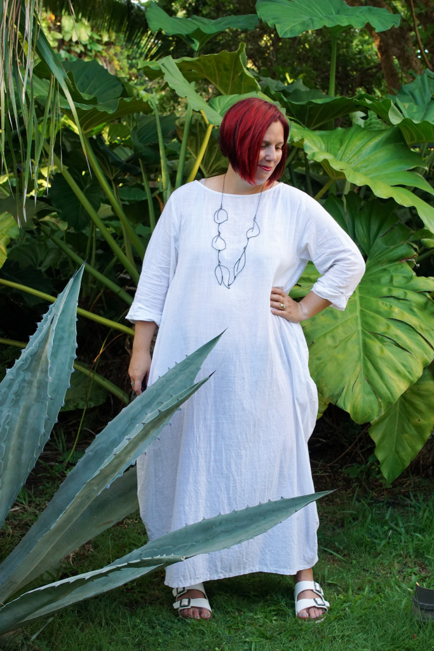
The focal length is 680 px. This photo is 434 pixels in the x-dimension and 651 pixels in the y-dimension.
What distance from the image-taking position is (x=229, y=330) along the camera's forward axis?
203 cm

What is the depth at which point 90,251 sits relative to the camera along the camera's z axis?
411 cm

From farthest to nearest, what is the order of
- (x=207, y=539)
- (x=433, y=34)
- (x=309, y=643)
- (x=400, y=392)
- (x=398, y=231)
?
1. (x=433, y=34)
2. (x=398, y=231)
3. (x=400, y=392)
4. (x=309, y=643)
5. (x=207, y=539)

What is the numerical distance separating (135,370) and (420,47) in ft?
12.7

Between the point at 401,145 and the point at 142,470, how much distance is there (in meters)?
1.87

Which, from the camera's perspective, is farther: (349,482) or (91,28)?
(91,28)

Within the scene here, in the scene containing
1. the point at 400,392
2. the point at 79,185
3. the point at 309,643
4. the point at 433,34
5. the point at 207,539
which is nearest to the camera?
the point at 207,539

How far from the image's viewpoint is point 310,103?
10.3 feet

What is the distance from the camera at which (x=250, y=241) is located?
6.72ft

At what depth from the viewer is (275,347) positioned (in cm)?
208

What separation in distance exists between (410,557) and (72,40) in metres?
7.93

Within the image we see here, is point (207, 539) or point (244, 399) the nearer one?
point (207, 539)

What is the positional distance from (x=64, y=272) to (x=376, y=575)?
270cm

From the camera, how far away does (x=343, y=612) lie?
2121 mm

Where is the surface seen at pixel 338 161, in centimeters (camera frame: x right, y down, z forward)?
(49, -66, 273)

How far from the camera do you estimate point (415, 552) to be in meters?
2.60

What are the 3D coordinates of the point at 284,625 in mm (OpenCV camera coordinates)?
(203, 897, 2039)

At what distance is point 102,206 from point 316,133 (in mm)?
1723

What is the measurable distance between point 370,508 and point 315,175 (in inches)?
75.8

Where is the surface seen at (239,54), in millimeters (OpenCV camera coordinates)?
(99, -1165, 2941)

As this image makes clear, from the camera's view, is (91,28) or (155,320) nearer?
(155,320)

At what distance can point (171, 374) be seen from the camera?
1860 mm

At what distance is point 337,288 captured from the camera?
2.12 m
